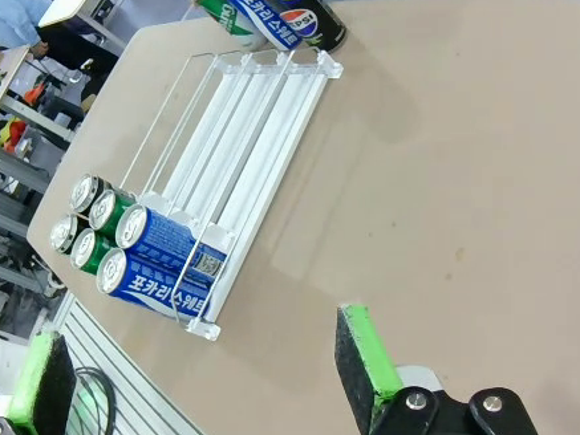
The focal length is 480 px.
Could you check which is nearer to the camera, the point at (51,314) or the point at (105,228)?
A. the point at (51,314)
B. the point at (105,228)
B
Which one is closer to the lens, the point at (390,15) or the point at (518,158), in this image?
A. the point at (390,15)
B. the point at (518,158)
B
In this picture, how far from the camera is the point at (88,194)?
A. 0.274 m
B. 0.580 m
B
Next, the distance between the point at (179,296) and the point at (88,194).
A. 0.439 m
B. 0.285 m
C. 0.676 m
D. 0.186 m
D
